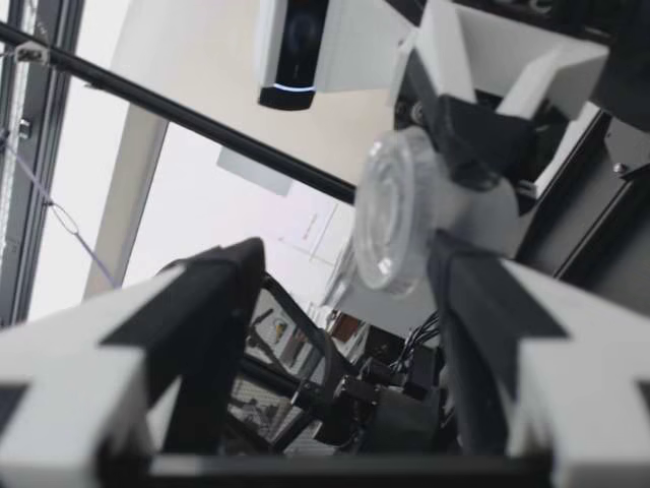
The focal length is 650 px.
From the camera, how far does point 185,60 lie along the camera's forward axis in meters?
2.778

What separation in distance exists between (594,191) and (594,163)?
0.169 feet

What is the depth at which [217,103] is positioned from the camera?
9.210ft

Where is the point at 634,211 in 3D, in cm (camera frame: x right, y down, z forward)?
(26.8, -3.6, 55.4)

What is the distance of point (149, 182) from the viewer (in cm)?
391.4

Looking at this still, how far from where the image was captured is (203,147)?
3.759 meters

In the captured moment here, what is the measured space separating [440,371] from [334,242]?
2904 millimetres

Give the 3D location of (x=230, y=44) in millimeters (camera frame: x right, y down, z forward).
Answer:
(-387, -882, 2723)

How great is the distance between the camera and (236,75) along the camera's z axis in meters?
2.759

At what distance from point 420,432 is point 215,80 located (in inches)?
91.47

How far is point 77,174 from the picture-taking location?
4.053m

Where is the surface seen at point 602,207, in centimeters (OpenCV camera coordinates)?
(27.0, -4.4, 62.2)

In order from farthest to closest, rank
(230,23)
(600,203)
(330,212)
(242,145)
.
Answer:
1. (330,212)
2. (230,23)
3. (242,145)
4. (600,203)

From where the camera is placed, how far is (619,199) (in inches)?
22.04

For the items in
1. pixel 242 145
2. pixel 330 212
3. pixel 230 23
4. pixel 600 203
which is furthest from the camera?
pixel 330 212

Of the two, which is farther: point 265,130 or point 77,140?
point 77,140

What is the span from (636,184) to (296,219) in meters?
3.276

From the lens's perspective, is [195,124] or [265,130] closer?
[195,124]

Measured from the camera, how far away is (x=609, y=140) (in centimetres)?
60.3

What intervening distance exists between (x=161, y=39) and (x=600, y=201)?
250.5cm

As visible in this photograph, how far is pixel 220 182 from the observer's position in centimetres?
381.3

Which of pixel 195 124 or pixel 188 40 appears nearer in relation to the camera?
pixel 195 124

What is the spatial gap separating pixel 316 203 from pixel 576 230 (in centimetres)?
309.4
